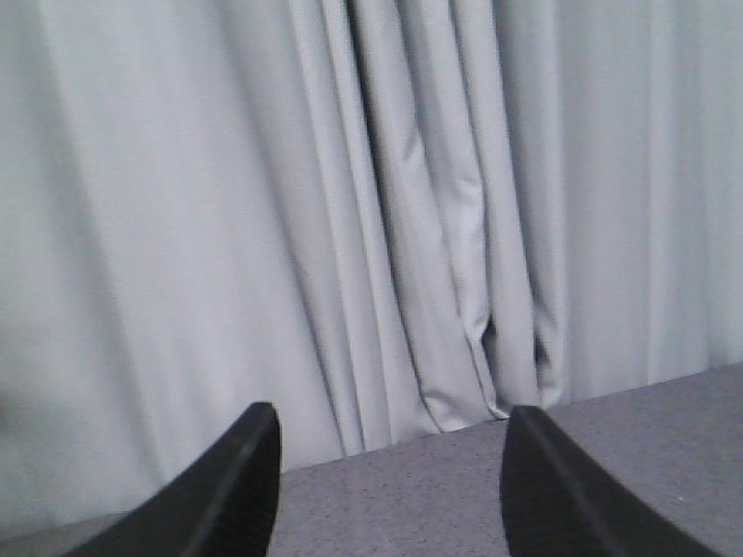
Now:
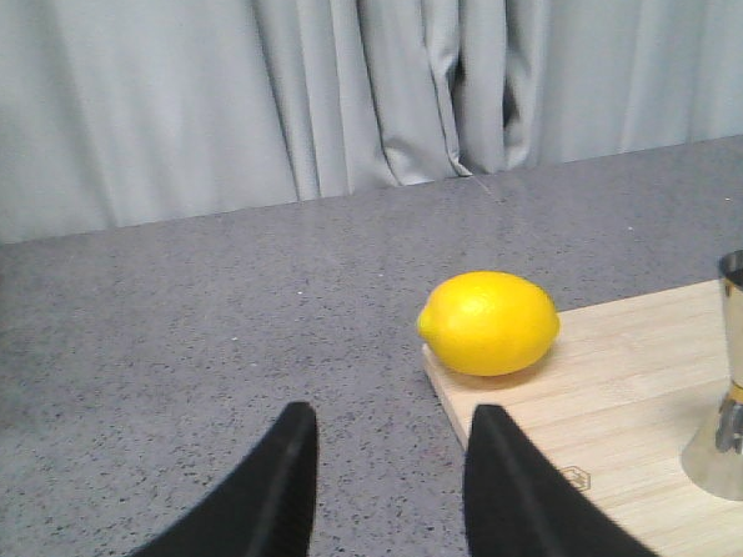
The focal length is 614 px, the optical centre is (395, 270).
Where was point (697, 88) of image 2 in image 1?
[712, 319]
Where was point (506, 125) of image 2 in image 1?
[538, 371]
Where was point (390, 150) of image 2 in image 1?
[429, 399]
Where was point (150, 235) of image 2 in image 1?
hidden
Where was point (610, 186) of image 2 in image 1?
[646, 432]
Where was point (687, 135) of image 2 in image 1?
[709, 361]
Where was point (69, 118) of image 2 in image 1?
[131, 404]
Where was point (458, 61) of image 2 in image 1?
[490, 322]
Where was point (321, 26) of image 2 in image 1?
[366, 309]
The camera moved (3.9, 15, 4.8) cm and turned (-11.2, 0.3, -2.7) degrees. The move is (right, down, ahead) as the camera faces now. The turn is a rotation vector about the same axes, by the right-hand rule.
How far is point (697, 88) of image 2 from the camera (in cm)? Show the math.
In image 1: (712, 319)
Lens distortion: small
Corrected for the turn = (712, 319) rotated by (11.2, -0.3, 2.7) degrees = (708, 213)
Disparity in y = 213 - 88 = 125 px
Pixels from centre = 213 - 270 = -57 px
Depth = (focal length * move down - pixels from centre * move ahead) / disparity = (614 * 15 - (-57) * 4.8) / 125 = (9210 - (-273.6)) / 125 = 9483.6 / 125 = 75.9 cm
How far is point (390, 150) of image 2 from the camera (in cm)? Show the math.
In image 1: (429, 399)
Lens distortion: small
Corrected for the turn = (429, 399) rotated by (11.2, -0.3, 2.7) degrees = (422, 278)
Disparity in y = 278 - 150 = 128 px
Pixels from centre = 278 - 270 = 8 px
Depth = (focal length * move down - pixels from centre * move ahead) / disparity = (614 * 15 - 8 * 4.8) / 128 = (9210 - 38.4) / 128 = 9171.6 / 128 = 71.7 cm
